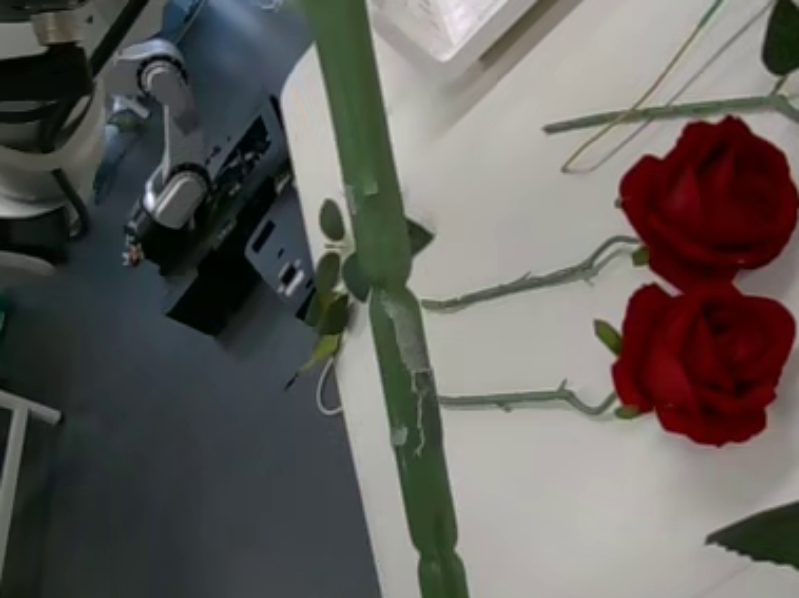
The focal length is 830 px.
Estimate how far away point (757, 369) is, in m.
0.398
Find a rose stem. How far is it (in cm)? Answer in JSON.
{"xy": [612, 247], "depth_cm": 54.7}
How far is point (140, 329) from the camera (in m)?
3.246
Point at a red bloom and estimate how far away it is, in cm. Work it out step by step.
Location: (715, 365)
Opposite edges: (622, 332), (776, 384)
Span in the image = √((776 − 622)² + (384 − 332)²) = 163 px
True span ≈ 7.8 cm
Depth = focal length × true span ÷ span in the image = 830 × 7.8 ÷ 163 = 39.7 cm
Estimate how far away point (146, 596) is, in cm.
236.1
